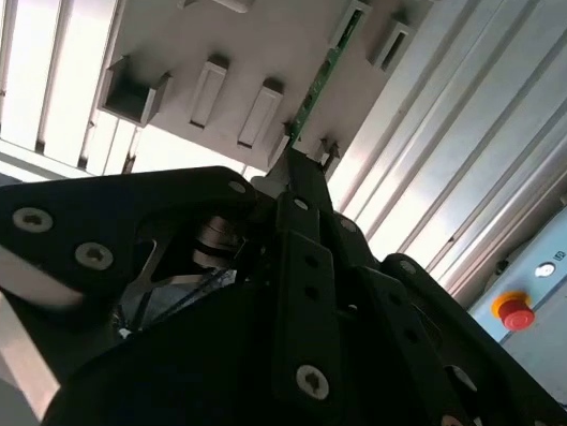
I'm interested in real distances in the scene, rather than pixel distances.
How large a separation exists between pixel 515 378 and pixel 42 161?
1.336 feet

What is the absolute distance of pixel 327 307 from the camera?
0.09 metres

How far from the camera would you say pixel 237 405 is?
66 millimetres

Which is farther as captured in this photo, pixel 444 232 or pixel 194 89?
pixel 444 232

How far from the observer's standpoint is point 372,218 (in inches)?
16.41

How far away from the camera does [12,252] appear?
6.7 centimetres

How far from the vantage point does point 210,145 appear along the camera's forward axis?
367mm

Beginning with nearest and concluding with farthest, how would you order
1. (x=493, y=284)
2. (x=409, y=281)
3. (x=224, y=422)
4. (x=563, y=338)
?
(x=224, y=422)
(x=409, y=281)
(x=493, y=284)
(x=563, y=338)

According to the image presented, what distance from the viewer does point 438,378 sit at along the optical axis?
80 mm

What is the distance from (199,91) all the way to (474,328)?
0.915ft

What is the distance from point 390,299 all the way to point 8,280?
0.08 meters

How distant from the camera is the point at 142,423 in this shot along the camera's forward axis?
0.06 meters

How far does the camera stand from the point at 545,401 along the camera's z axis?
0.311ft

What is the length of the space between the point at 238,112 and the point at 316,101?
0.07m

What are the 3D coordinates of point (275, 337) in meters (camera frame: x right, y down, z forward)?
(-0.001, 0.021, 0.072)

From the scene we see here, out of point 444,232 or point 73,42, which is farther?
point 444,232

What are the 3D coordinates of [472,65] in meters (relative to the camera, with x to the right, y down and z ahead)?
(0.150, -0.117, 0.336)

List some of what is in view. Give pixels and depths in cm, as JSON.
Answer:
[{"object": "ram", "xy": [319, 77], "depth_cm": 32.4}, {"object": "tray", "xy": [251, 41], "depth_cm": 32.0}]
